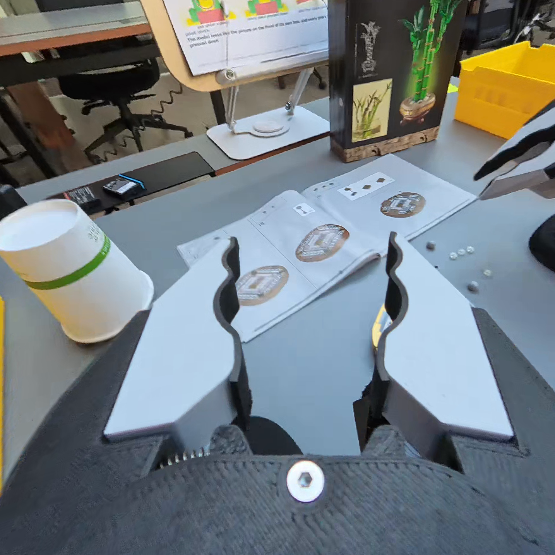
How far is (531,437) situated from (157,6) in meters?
0.555

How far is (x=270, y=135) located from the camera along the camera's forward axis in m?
0.603

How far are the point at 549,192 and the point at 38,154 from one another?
216.7 centimetres

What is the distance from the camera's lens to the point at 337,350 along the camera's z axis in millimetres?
293

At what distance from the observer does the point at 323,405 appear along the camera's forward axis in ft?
0.864

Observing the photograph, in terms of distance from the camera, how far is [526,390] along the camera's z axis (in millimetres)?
62

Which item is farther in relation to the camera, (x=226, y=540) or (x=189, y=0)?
(x=189, y=0)

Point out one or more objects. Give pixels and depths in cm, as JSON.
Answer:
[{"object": "white paper cup", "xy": [68, 271], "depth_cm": 27.3}, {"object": "white stand", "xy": [269, 130], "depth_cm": 60.9}]

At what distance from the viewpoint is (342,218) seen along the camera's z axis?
41.3cm

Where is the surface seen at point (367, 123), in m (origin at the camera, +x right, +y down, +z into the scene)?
(0.148, -0.248, 0.473)

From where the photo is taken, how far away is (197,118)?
2.600 metres

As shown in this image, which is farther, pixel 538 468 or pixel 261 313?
pixel 261 313

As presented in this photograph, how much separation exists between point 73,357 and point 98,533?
1.086 ft

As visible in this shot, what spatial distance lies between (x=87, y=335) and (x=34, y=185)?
409 mm

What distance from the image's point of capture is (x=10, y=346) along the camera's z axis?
0.353m

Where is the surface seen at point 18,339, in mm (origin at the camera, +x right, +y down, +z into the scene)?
(-258, 61, 359)

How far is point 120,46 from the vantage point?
1471mm
